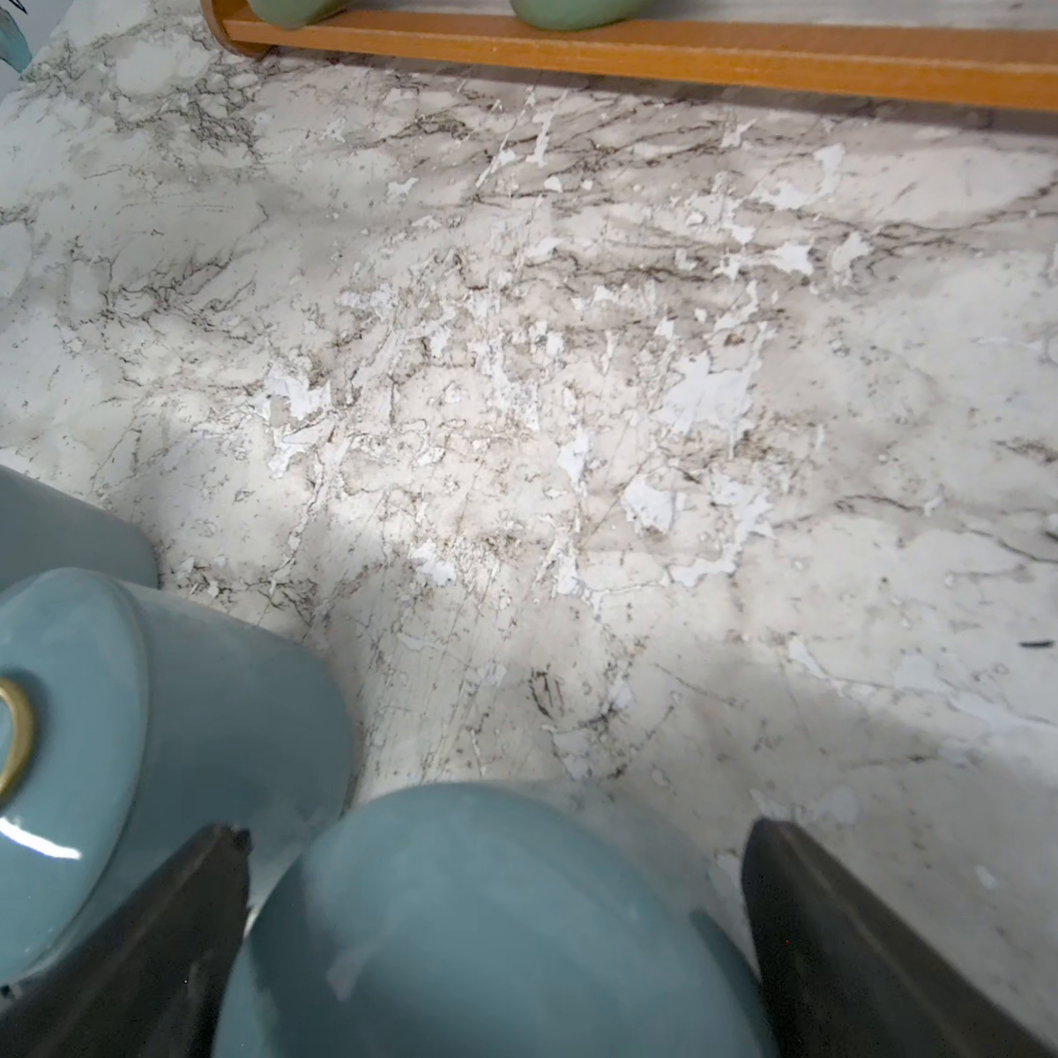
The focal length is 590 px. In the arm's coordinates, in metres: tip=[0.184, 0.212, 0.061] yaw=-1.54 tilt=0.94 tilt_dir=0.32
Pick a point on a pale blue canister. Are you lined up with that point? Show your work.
Pale blue canister: at (110, 718)
Where the gripper would land if lowered vertically: (590, 848)
Gap right in the image ≈ -0.070 m
Gap up in the image ≈ 0.021 m
Image right, in the arm's axes = (cos(yaw), sin(yaw)) = (cos(-1.54), sin(-1.54)) = (0.031, -1.000)
Image up, in the arm's axes = (-sin(yaw), cos(yaw)) = (1.000, 0.031)
Move = gap right · image right + gap up · image up = -0.070 · (0.031, -1.000) + 0.021 · (1.000, 0.031) = (0.019, 0.071) m
Goal = tip + move = (0.184, 0.212) + (0.019, 0.071) = (0.203, 0.283) m
Distance to move = √(0.019² + 0.071²) = 0.073 m
Lined up (within 0.02 m)? 0.073 ≥ 0.02, so no
